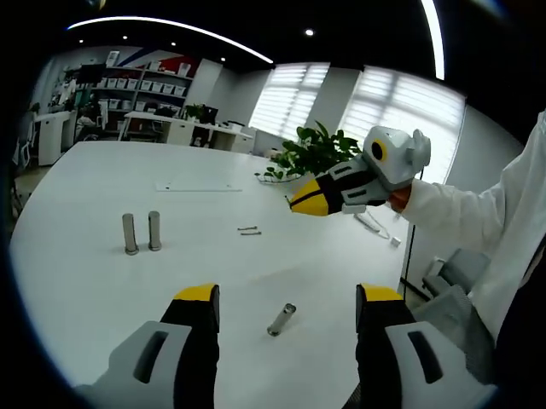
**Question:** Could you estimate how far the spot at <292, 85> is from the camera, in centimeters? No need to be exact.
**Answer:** 320 cm

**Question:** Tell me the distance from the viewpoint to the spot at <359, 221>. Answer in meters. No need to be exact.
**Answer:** 0.82 m

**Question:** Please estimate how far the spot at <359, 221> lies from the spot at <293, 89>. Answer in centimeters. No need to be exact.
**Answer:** 345 cm

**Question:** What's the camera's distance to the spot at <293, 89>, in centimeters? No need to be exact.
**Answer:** 316 cm

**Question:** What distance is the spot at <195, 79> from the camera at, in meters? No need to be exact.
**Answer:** 3.62 m

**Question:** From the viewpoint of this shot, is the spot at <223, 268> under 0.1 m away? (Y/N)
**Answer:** N

